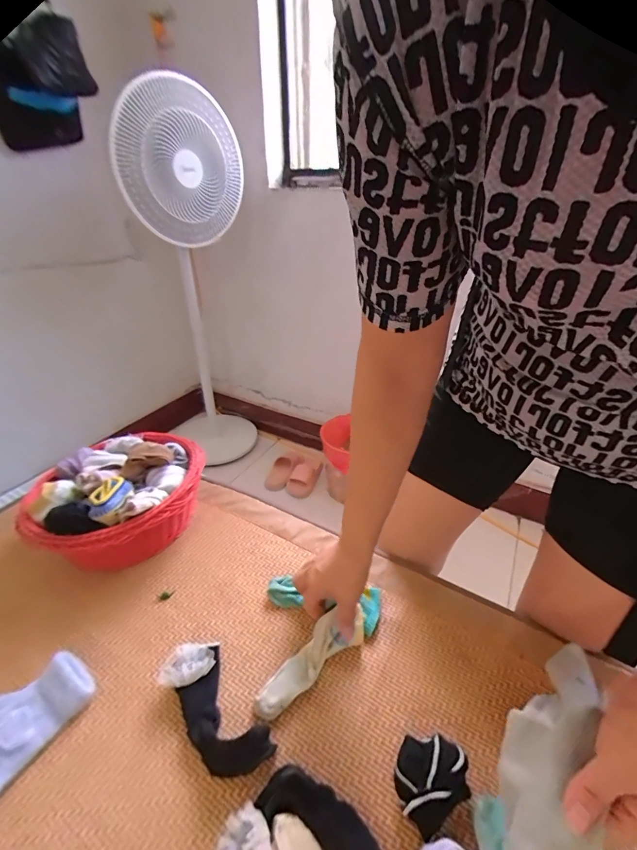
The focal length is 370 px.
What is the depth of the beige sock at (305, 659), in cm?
46.0
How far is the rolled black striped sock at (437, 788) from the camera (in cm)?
36.8
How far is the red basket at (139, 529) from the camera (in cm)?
64.1
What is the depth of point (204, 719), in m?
0.409
